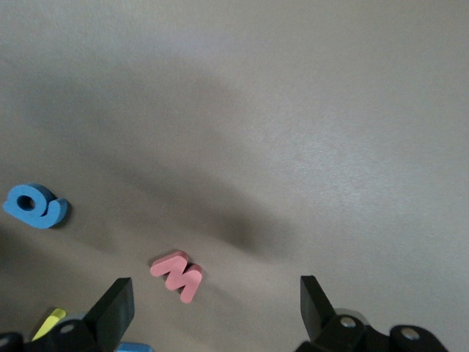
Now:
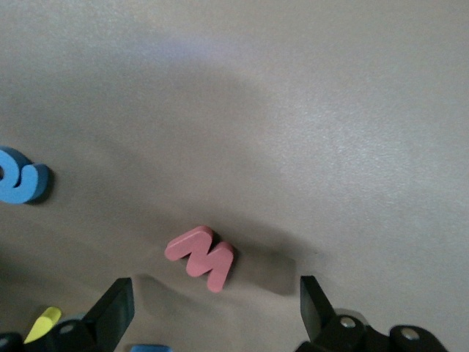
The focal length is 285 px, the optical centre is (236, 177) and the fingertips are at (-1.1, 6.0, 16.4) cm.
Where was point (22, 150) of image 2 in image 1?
[49, 187]
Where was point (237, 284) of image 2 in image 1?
[204, 297]
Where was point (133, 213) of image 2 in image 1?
[129, 238]
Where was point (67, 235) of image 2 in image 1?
[77, 254]
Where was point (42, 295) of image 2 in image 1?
[53, 298]
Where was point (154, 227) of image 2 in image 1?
[144, 250]
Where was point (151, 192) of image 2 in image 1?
[144, 223]
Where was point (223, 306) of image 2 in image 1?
[192, 314]
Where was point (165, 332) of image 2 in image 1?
[147, 333]
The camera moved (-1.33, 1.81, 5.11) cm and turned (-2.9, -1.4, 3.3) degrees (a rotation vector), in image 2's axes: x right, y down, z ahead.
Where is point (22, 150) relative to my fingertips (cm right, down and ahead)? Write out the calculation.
Same point in image 1: (49, 187)
Lens distortion: small
Corrected for the turn = (49, 187) rotated by (2.9, 1.4, -3.3) degrees = (60, 183)
Parallax in x = 60 - 22 = 38 px
Pixels from centre = 60 - 236 = -176 px
Depth = (focal length × move right - pixels from centre × move ahead) / parallax = (285 × (-1.33) - (-176) × 5.11) / 38 = (-379.05 - (-899.36)) / 38 = 520.31 / 38 = 13.7 cm
Right of the camera = (x - centre x) × depth / focal length = (22 - 236) × 13.7 / 285 = -10.3 cm
Down from the camera = (y - centre y) × depth / focal length = (150 - 177) × 13.7 / 285 = -1.3 cm
Offset = (right, down, depth) - fingertips = (-10.3, -1.3, 13.7) - (-1.1, 6.0, 16.4) = (-9.2, -7.3, -2.7) cm
Between the fingers? no
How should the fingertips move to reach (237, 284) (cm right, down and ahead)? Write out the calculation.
Same point in image 1: (204, 297)
Lens distortion: small
Corrected for the turn = (204, 297) rotated by (2.9, 1.4, -3.3) degrees = (218, 282)
Parallax in x = 218 - 237 = -19 px
Pixels from centre = 218 - 236 = -18 px
Depth = (focal length × move right - pixels from centre × move ahead) / parallax = (285 × (-1.33) - (-18) × 5.11) / (-19) = (-379.05 - (-91.98)) / (-19) = -287.07 / (-19) = 15.1 cm
Right of the camera = (x - centre x) × depth / focal length = (237 - 236) × 15.1 / 285 = 0.1 cm
Down from the camera = (y - centre y) × depth / focal length = (284 - 177) × 15.1 / 285 = 5.7 cm
Offset = (right, down, depth) - fingertips = (0.1, 5.7, 15.1) - (-1.1, 6.0, 16.4) = (1.2, -0.3, -1.3) cm
Between the fingers? yes
